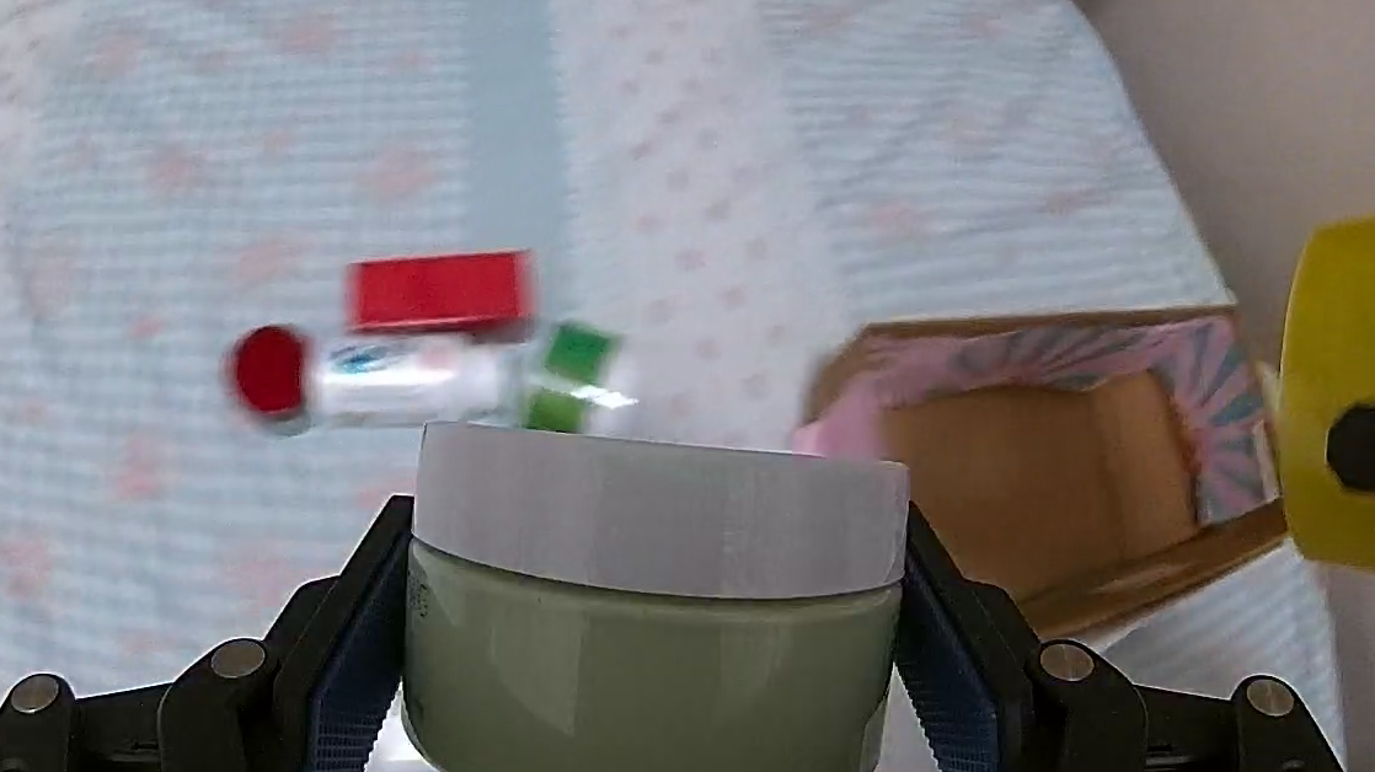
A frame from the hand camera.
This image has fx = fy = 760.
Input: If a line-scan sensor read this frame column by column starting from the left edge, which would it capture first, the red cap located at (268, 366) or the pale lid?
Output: the red cap
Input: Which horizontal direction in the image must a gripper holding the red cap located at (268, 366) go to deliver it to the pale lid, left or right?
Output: right
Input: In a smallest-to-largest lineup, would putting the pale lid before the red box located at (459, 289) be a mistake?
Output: no
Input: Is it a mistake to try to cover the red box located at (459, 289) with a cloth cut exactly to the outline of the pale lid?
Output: yes
